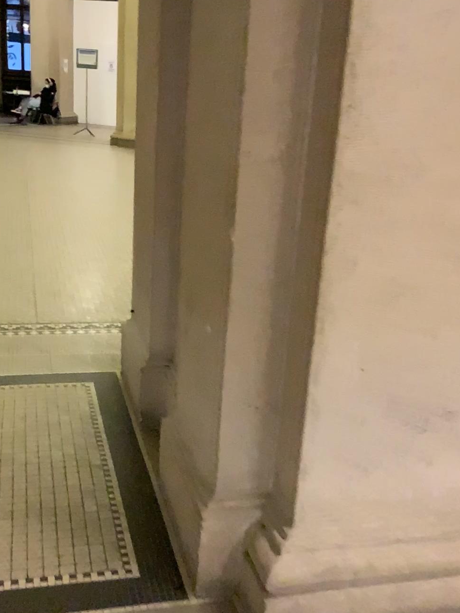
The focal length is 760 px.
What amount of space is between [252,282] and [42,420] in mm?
1522

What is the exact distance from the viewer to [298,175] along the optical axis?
6.08ft

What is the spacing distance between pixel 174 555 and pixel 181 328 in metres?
0.69

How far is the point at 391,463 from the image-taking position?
197 cm

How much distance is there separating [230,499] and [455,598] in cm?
67

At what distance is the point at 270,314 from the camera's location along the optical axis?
194cm

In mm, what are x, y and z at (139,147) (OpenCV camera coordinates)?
(-379, -659, 3155)

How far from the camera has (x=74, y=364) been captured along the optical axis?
368 centimetres

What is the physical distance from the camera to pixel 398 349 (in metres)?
1.87

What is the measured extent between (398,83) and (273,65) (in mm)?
289

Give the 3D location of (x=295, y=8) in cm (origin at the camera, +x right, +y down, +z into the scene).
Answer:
(15, -67, 173)

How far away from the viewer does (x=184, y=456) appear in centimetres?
232

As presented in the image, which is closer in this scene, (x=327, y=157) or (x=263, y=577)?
(x=327, y=157)

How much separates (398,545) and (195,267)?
0.95 meters

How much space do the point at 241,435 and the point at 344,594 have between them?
1.61 ft

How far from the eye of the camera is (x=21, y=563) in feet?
7.08

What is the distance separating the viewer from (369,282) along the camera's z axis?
1.79m

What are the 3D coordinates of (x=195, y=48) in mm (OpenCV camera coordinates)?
(-97, -730, 2163)

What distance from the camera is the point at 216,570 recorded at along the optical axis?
2088 millimetres
